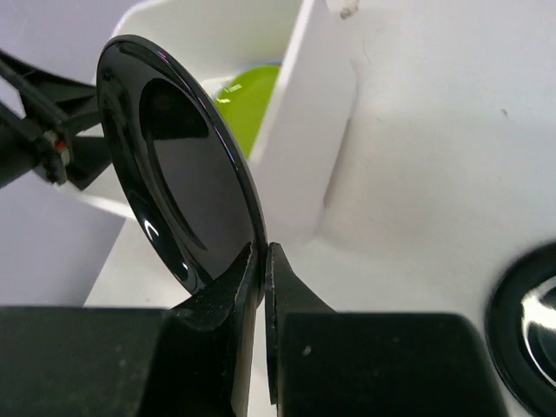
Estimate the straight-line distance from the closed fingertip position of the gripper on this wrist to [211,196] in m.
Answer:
0.049

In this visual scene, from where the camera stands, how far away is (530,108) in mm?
315

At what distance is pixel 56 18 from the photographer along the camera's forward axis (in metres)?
0.487

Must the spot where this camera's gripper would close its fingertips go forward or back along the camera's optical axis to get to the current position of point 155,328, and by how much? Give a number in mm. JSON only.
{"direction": "back", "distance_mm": 117}

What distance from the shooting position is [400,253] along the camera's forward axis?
34.3cm

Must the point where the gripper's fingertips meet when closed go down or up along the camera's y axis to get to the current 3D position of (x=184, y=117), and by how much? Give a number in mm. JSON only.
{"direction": "up", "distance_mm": 63}

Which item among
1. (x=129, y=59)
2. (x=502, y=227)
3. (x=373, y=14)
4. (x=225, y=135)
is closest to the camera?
(x=225, y=135)

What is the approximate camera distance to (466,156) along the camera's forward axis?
0.335 m

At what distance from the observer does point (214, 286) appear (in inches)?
3.75

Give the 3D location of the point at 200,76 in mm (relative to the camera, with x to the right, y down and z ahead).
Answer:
(-125, -218, 541)

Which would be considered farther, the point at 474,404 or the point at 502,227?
the point at 502,227

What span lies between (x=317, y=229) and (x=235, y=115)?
0.184 meters

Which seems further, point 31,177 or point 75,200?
point 75,200

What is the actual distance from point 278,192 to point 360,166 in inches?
5.68

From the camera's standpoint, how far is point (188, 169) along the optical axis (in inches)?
7.29

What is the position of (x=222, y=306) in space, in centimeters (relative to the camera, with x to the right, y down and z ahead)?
(-1.3, 2.2, 8.0)

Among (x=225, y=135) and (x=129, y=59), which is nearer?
(x=225, y=135)

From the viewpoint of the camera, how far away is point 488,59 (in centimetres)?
35.0

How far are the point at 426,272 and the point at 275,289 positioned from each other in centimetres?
27.4

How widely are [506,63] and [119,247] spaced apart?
62.6 cm

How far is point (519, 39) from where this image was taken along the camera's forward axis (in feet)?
1.114

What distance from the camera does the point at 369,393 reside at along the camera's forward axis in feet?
0.097

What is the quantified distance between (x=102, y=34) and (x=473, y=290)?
620 mm

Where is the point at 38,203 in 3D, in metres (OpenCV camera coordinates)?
(-0.393, -0.016, 0.551)

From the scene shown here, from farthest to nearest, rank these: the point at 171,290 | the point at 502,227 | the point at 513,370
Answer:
the point at 171,290, the point at 502,227, the point at 513,370

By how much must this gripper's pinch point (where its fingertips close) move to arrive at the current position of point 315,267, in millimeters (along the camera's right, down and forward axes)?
(49, 44, 240)

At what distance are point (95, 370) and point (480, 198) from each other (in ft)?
1.162
